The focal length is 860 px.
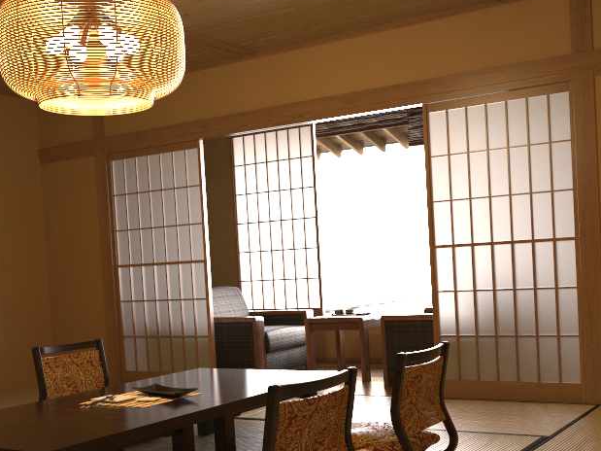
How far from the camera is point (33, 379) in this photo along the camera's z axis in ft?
24.4

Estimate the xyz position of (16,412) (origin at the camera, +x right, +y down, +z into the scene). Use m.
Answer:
(-1.25, 0.82, 3.76)

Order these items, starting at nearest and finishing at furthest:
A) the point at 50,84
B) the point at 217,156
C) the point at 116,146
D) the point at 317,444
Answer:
1. the point at 317,444
2. the point at 50,84
3. the point at 116,146
4. the point at 217,156

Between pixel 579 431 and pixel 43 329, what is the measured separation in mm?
4934

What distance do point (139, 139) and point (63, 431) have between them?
13.5 feet

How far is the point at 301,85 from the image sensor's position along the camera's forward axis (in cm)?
622

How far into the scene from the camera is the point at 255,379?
14.4 feet

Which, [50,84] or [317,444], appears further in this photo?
[50,84]

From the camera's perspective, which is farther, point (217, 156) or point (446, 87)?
point (217, 156)

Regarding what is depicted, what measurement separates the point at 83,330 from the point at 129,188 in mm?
3943

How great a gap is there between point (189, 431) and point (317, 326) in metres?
3.26

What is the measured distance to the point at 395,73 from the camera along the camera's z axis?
5814 mm

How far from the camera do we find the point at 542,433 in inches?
171

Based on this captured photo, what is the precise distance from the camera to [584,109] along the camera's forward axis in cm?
511

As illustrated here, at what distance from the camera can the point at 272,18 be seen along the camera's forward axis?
221 inches

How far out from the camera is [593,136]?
5081 millimetres

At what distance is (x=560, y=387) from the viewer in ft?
17.0

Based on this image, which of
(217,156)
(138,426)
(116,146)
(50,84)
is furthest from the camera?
(217,156)

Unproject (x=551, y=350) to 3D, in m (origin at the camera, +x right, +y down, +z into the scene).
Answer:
(2.30, 1.14, 7.77)

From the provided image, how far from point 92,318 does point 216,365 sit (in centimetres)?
134

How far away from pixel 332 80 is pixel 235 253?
3016mm

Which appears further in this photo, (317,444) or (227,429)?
(227,429)

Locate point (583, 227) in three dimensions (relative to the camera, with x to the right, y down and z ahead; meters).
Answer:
(1.68, 0.01, 5.10)
